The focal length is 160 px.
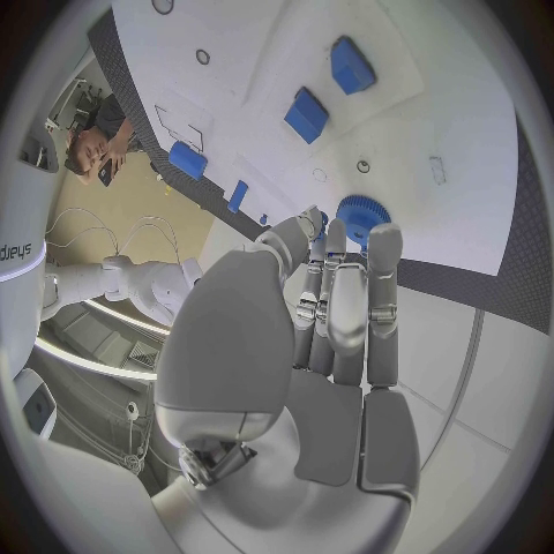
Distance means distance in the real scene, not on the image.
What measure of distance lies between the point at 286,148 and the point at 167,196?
84.32 inches

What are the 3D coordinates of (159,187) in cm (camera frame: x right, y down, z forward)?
(-148.8, -91.1, 150.3)

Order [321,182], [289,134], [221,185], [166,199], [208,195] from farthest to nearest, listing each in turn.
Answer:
[166,199]
[208,195]
[221,185]
[321,182]
[289,134]

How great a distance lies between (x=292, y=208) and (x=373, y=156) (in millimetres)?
146

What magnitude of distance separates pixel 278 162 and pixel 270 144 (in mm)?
21

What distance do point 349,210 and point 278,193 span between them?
9.9cm

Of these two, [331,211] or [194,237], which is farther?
[194,237]

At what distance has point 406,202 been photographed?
0.331 ft

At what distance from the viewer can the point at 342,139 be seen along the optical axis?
0.291 ft

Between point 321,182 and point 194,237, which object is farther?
point 194,237

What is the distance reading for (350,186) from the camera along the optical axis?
127 millimetres

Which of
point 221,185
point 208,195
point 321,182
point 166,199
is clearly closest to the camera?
point 321,182

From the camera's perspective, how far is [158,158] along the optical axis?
32.9 centimetres

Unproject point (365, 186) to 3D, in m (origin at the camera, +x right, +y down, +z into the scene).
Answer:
(0.075, -0.065, 0.116)

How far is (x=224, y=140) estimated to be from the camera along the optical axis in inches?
5.90

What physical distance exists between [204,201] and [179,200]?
1483 mm

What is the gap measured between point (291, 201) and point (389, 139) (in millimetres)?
150

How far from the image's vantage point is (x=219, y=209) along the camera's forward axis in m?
0.51

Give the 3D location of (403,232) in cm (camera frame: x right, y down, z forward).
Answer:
(13.3, -4.0, 13.6)

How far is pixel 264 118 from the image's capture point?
0.10m

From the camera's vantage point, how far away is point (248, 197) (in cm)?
24.4

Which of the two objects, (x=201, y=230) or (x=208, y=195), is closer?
(x=208, y=195)

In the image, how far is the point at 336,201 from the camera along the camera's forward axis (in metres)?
0.16
